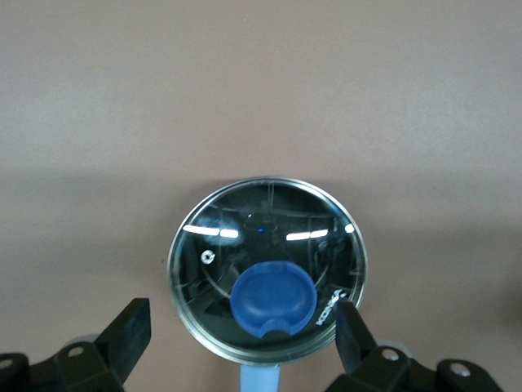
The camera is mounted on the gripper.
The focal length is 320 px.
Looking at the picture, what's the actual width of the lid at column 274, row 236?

approximately 16.7 cm

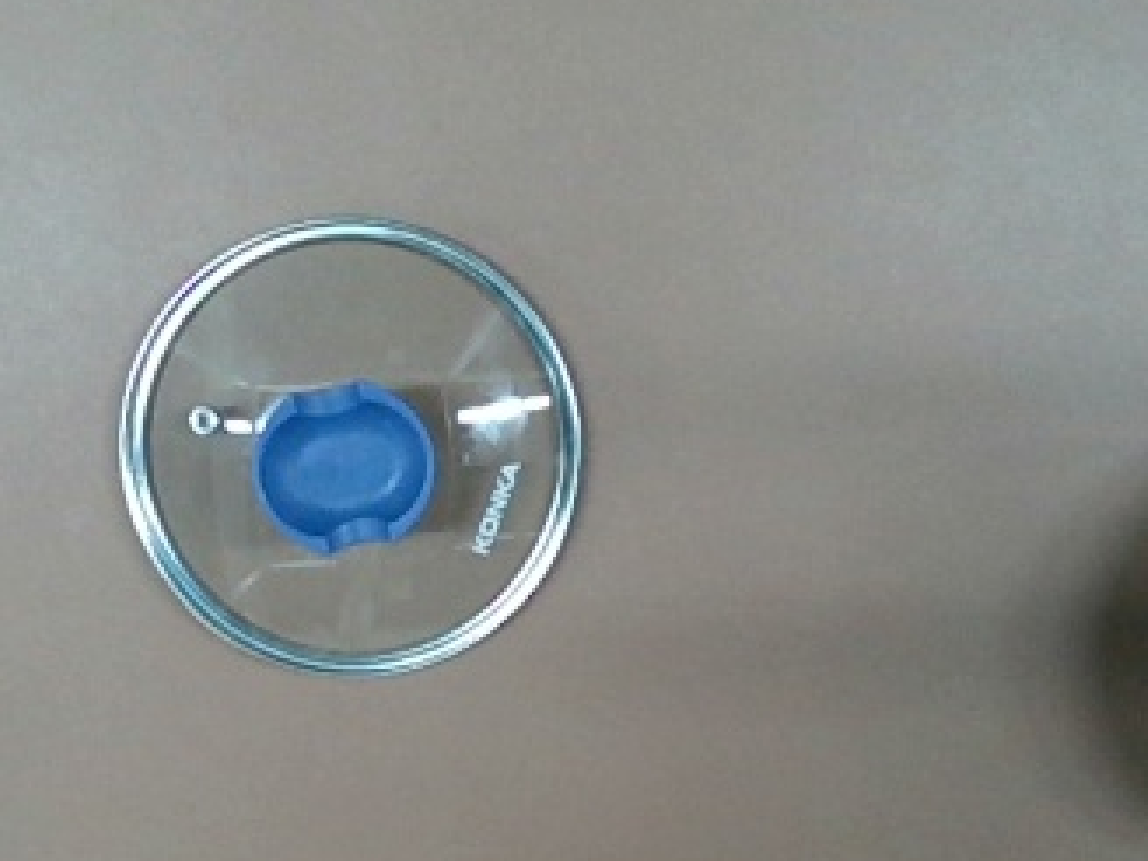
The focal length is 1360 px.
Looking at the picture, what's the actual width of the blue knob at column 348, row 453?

approximately 6.2 cm

